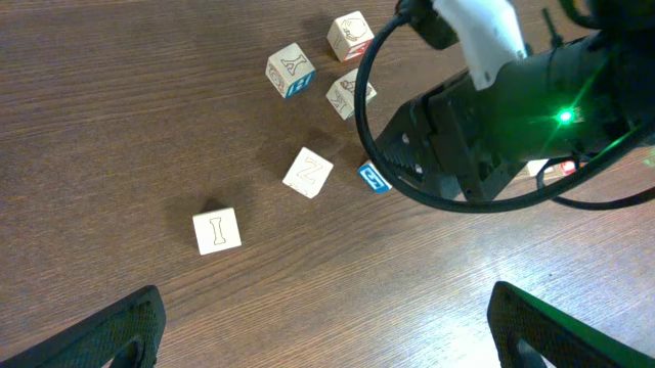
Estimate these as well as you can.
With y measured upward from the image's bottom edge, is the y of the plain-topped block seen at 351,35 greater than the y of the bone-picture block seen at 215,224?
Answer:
Yes.
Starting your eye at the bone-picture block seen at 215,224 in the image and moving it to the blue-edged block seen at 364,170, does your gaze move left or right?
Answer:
Right.
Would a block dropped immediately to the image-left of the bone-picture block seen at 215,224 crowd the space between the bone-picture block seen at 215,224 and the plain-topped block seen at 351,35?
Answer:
No.
